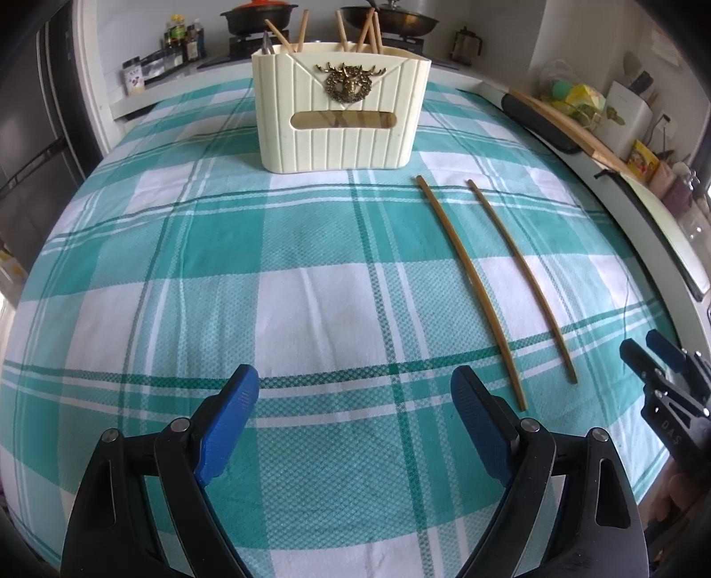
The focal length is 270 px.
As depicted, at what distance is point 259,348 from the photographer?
6.05 inches

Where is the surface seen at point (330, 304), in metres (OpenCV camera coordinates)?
(-0.014, 0.006, 0.174)

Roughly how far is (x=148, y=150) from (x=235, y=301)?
13.89 inches

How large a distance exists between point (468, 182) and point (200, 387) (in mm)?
317

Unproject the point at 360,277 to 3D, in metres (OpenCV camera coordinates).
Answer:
(0.005, -0.012, 0.188)

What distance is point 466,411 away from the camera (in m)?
0.09

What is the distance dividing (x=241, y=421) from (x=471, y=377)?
9.0cm

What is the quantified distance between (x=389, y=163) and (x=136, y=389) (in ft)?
0.97

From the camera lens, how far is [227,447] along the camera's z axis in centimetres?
7.5

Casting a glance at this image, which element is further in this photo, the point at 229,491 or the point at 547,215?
the point at 547,215

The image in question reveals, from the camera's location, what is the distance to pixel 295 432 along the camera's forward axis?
0.13 metres

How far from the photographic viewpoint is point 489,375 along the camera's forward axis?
15.4 cm

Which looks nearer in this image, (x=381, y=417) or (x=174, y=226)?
(x=381, y=417)

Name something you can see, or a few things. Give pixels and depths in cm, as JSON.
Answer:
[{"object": "cream utensil holder", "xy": [340, 116], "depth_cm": 20.9}]

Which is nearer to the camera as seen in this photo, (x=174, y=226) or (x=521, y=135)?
(x=174, y=226)

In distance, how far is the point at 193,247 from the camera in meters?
0.19

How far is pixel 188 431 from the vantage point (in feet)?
0.21

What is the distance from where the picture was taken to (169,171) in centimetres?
25.4
